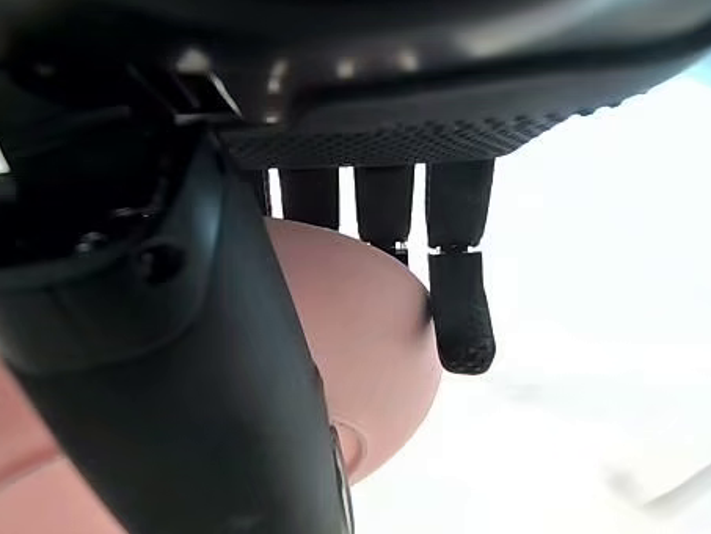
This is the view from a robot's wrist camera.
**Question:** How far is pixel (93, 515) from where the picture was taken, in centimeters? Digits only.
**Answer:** 13.1

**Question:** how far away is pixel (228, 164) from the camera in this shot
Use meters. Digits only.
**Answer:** 0.059

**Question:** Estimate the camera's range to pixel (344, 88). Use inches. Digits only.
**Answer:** 2.1

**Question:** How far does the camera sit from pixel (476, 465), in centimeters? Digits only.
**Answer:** 56.5

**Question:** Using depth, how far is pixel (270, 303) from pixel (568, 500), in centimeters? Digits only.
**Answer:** 59.7

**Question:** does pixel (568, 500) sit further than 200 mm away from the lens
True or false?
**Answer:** True.

